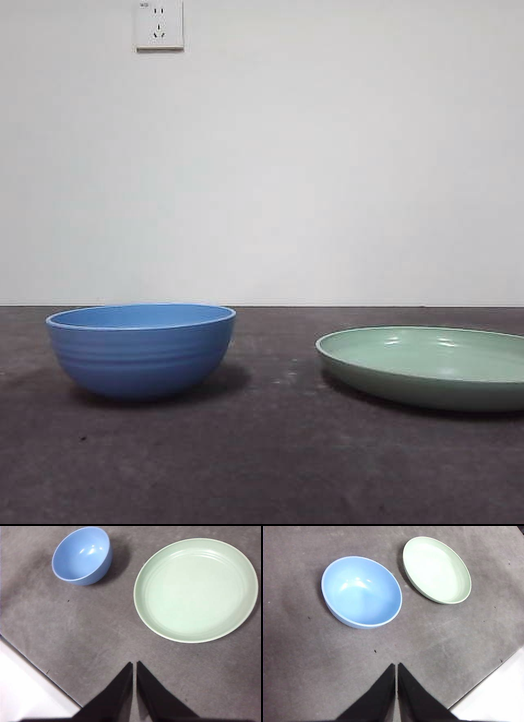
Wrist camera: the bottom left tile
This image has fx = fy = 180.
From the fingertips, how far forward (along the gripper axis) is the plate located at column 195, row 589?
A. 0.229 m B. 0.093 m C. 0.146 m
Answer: A.
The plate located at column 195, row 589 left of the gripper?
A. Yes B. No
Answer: B.
